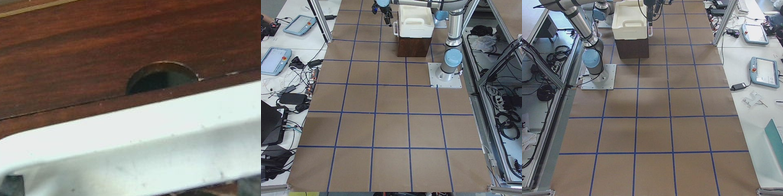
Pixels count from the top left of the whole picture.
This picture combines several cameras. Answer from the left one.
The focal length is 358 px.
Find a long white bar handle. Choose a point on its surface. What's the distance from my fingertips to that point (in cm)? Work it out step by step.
Where the fingertips would meet: pixel (131, 174), depth ≈ 15.9 cm
Long white bar handle: pixel (161, 151), depth ≈ 14.1 cm
Ahead = object depth - fingertip depth = 14.1 - 15.9 = -1.8 cm
Right of the fingertips ≈ 1.1 cm
Down from the fingertips ≈ -1.4 cm
Total distance = √(ahead² + right² + down²) = √((-1.8)² + 1.1² + (-1.4)²) = 2.5 cm
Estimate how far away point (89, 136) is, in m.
0.147
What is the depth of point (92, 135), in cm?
14.7
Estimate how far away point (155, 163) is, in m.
0.142
